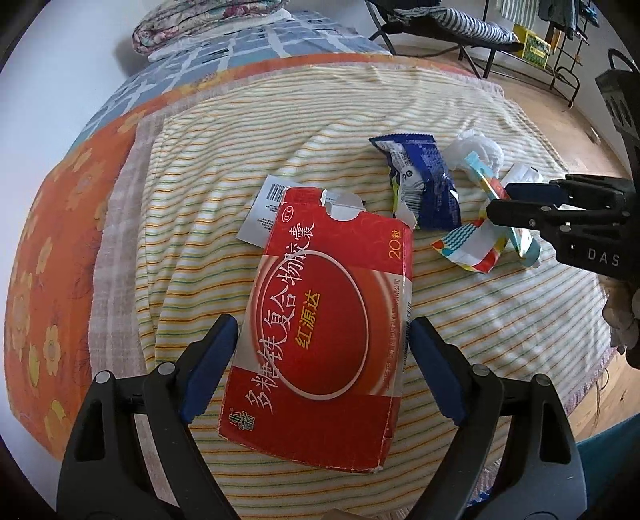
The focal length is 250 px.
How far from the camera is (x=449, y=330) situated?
0.137m

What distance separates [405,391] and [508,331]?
8.9cm

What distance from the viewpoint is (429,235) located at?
167 millimetres

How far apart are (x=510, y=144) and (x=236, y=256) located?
0.344 metres

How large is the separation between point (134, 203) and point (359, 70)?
0.343 m

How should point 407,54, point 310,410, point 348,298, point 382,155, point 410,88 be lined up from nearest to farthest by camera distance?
point 310,410 → point 348,298 → point 382,155 → point 410,88 → point 407,54

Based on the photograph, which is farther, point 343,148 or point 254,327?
point 343,148

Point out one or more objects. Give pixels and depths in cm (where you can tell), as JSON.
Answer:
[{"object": "orange flowered sheet", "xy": [52, 248]}, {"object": "torn red medicine box", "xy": [324, 320], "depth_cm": 11.0}]

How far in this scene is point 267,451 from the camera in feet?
0.262

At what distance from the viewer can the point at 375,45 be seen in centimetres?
46.1

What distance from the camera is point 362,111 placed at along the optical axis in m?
0.236

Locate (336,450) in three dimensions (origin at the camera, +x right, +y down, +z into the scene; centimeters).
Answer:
(0.7, 8.4, 8.0)

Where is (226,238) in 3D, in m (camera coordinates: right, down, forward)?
(-0.068, -0.010, 0.168)

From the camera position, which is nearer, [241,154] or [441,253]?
[441,253]

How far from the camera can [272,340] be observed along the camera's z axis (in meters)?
0.107

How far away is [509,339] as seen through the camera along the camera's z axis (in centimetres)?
13.0

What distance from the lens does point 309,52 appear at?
16.95 inches

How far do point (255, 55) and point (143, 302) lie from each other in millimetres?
616
